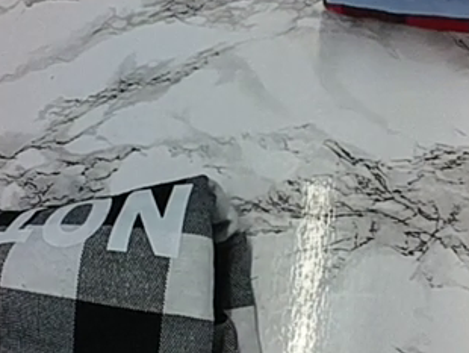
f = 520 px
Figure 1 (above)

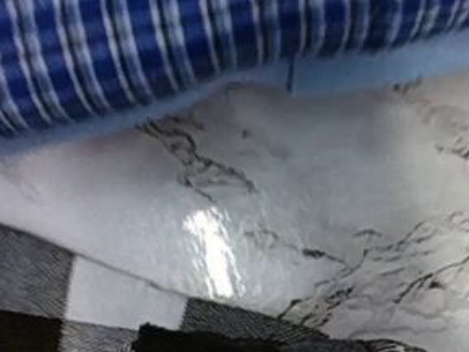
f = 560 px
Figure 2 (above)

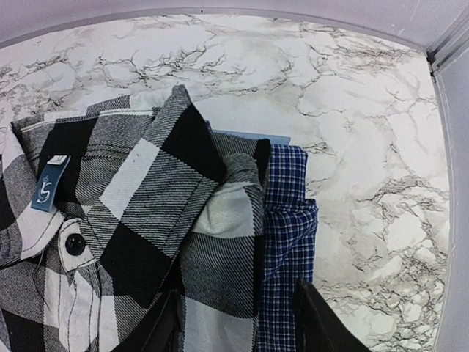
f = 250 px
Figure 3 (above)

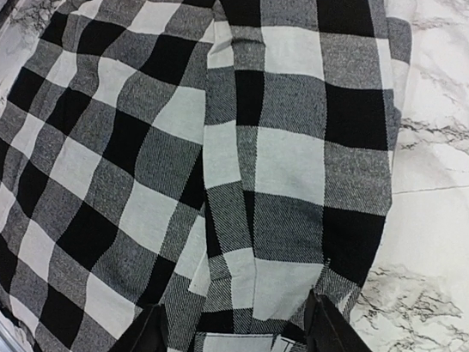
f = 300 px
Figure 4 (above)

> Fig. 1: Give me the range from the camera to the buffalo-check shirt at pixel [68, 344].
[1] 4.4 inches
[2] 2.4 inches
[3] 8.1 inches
[3]
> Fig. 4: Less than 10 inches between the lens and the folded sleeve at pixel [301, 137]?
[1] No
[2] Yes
[2]
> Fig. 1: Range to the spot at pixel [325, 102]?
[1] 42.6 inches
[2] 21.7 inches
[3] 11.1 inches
[3]
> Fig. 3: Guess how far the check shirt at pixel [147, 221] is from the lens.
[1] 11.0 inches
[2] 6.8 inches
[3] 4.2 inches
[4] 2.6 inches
[3]
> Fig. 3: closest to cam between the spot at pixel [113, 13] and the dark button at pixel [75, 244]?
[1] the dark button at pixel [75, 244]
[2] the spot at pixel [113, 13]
[1]
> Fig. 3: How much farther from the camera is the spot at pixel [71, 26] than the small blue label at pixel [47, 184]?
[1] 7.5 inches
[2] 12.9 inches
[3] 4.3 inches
[1]
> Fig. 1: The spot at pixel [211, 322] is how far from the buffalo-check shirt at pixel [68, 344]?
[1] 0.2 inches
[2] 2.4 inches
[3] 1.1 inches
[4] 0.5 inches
[2]
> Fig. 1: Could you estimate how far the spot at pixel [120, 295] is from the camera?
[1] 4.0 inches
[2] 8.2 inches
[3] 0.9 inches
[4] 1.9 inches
[2]
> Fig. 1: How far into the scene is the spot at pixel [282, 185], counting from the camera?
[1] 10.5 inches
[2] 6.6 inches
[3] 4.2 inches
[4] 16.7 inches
[1]
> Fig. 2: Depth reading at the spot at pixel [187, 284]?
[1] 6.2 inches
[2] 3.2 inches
[1]
